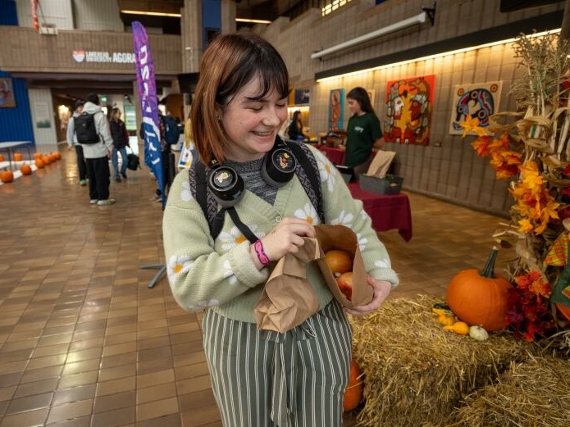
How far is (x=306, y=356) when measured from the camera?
110cm

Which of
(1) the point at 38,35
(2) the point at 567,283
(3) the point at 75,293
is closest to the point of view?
(2) the point at 567,283

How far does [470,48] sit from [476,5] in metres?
0.69

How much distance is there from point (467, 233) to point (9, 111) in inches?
892

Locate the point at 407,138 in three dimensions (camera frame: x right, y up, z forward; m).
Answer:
(2.77, 1.70, 8.39)

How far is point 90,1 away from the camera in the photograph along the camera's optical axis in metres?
19.0

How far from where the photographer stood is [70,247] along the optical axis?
4.59m

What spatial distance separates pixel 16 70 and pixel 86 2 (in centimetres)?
561

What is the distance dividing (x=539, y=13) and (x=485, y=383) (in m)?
5.72

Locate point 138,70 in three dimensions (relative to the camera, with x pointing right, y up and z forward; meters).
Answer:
(-1.34, 1.30, 3.26)

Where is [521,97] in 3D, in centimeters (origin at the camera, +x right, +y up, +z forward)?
(133, 66, 210)

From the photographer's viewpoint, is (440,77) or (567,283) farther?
(440,77)

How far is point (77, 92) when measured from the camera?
20743 mm

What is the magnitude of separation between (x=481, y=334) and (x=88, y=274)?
3.67 meters

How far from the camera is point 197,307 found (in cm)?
96

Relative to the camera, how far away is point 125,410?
2089 mm

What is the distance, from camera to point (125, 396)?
2.19 meters

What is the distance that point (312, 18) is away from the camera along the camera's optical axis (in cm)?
1220

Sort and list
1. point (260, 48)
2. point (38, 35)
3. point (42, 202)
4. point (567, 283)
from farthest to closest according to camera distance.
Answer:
1. point (38, 35)
2. point (42, 202)
3. point (567, 283)
4. point (260, 48)

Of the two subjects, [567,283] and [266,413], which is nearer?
[266,413]

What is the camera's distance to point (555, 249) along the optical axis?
1921 mm

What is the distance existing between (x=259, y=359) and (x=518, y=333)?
182cm

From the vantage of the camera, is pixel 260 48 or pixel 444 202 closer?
pixel 260 48
